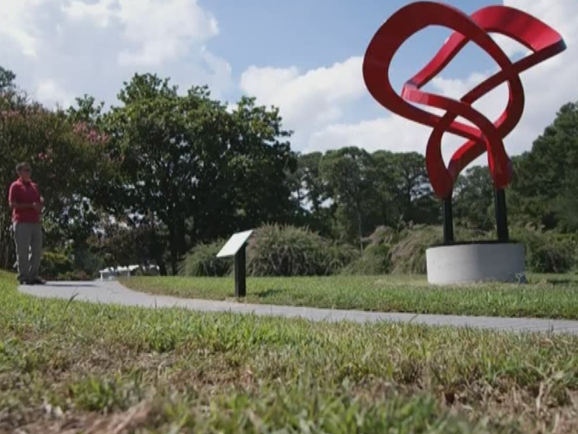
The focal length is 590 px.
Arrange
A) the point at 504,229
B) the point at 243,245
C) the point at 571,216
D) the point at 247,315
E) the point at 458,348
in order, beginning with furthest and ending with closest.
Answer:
the point at 571,216
the point at 504,229
the point at 243,245
the point at 247,315
the point at 458,348

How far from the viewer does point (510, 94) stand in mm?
11006

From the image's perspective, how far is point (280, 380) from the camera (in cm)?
253

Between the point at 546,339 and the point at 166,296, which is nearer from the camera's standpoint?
the point at 546,339

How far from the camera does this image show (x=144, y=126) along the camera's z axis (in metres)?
27.3

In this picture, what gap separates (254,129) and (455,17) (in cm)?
1982

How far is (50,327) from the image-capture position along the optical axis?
3.83m

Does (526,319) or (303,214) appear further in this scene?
(303,214)

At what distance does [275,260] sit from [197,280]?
4616 millimetres

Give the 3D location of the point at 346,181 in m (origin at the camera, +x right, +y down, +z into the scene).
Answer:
(5.21, -3.32, 54.46)

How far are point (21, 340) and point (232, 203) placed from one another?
25.0 metres

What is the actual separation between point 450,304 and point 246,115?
957 inches

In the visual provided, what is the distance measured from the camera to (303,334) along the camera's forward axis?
149 inches

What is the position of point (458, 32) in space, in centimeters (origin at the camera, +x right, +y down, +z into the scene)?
(301, -330, 1064)

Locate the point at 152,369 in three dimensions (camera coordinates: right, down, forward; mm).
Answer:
(-645, 715, 2746)

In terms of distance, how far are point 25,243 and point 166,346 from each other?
853 cm

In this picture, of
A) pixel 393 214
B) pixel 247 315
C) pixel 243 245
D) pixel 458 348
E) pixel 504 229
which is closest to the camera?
pixel 458 348

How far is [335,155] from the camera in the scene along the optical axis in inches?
2177

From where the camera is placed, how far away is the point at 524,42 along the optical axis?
1065 cm

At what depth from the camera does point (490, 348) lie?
10.6 feet

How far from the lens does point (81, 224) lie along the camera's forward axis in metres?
27.2

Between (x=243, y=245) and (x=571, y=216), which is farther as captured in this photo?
(x=571, y=216)

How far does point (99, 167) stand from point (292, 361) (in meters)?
18.0
